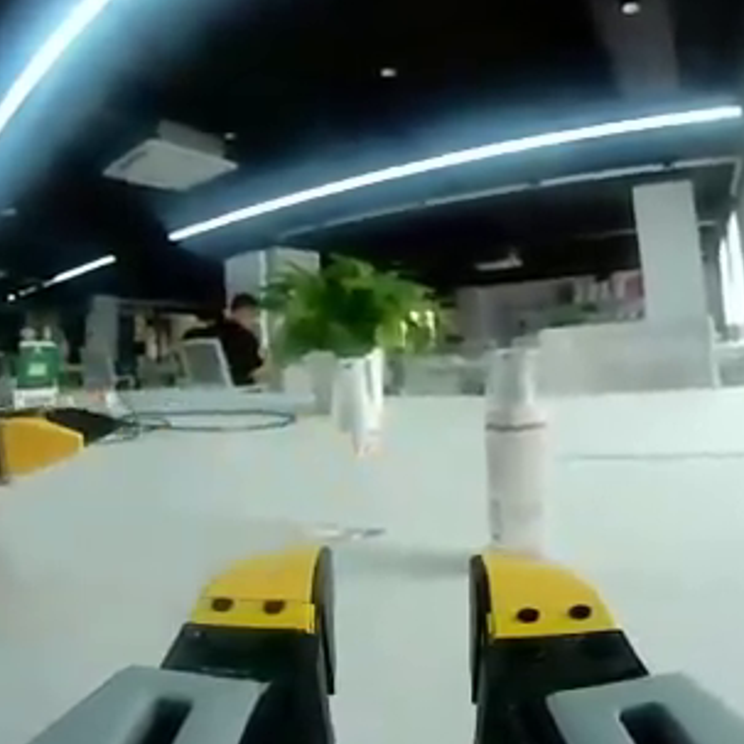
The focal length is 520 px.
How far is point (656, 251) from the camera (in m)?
4.55
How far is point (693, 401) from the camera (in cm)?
83.6
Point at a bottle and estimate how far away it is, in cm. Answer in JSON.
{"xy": [514, 413], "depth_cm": 27.1}
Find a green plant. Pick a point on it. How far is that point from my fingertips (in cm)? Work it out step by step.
Where the fingertips would meet: pixel (462, 516), depth ≈ 12.8 cm
Green plant: pixel (344, 308), depth ≈ 93.8 cm
Ahead = object depth − fingertip depth = 93.8 − 12.8 = 81.0 cm
Right of the fingertips ≈ -14.7 cm
Down from the fingertips ≈ -4.8 cm
Distance = √(ahead² + right² + down²) = √(81.0² + (-14.7)² + (-4.8)²) = 82.5 cm
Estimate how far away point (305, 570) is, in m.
0.09
